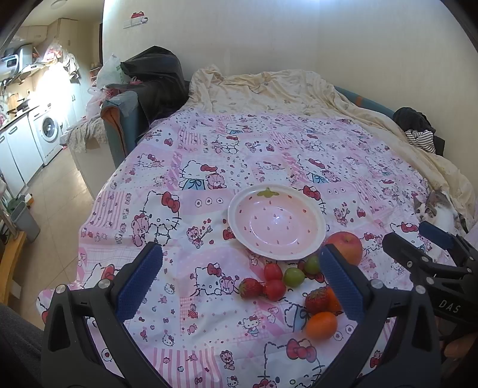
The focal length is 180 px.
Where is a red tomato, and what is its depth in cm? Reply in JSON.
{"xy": [272, 271], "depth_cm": 26.3}
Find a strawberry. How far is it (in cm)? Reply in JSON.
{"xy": [249, 287], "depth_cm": 23.5}
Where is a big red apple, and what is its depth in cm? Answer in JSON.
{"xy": [347, 243], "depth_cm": 26.0}
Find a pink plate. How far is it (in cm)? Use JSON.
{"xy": [281, 224], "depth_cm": 37.2}
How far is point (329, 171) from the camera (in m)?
0.51
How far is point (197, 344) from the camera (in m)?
0.17
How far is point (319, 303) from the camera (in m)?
0.20
